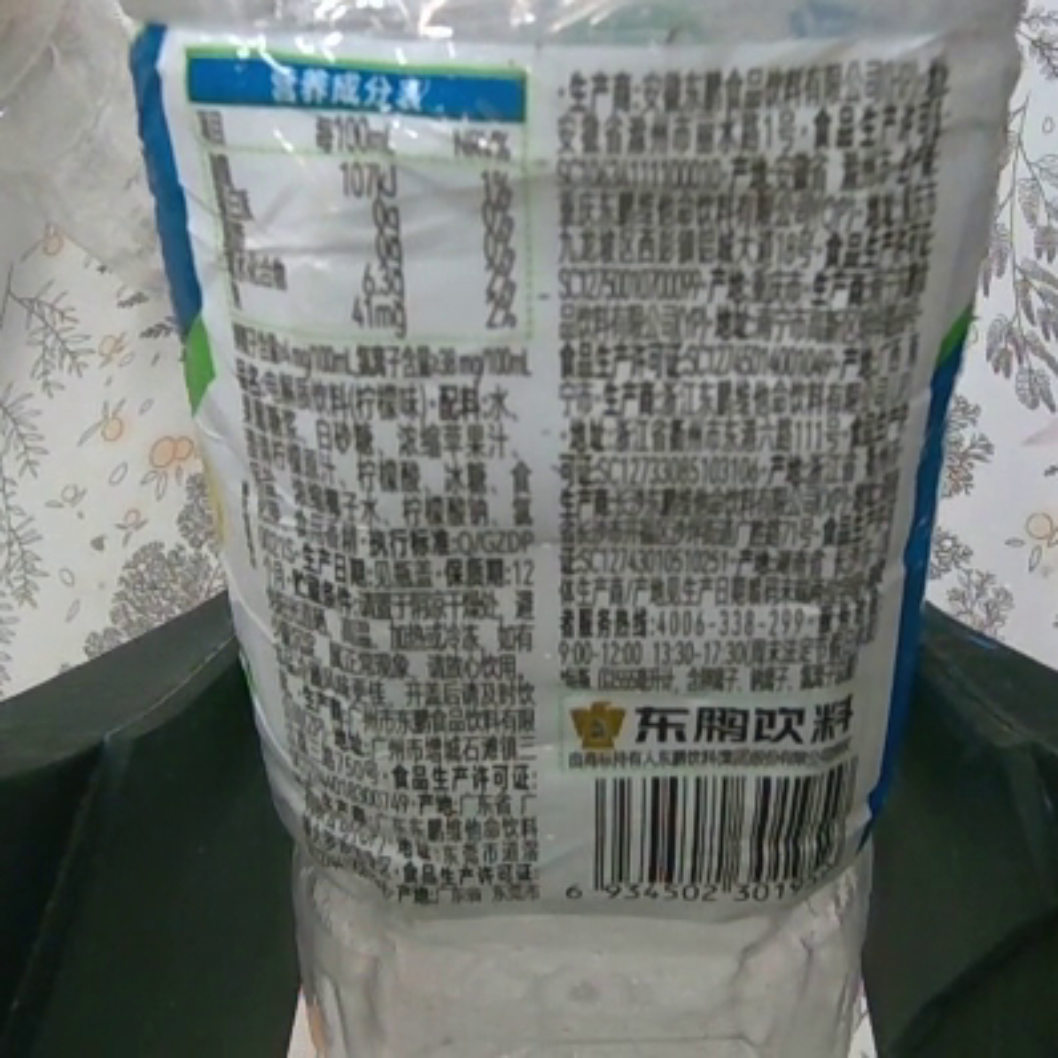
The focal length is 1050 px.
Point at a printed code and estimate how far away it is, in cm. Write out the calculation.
Location: (684, 830)
Endpoints: (595, 838), (847, 819)
Apparent span = sqrt((847 - 595)**2 + (838 - 819)**2) = 253 px
Actual span ~ 2.1 cm
Distance = focal length * actual span / apparent span = 1050 * 2.1 / 253 = 8.7 cm
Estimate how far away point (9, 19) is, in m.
0.258
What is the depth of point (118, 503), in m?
0.360
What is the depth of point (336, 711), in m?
0.080
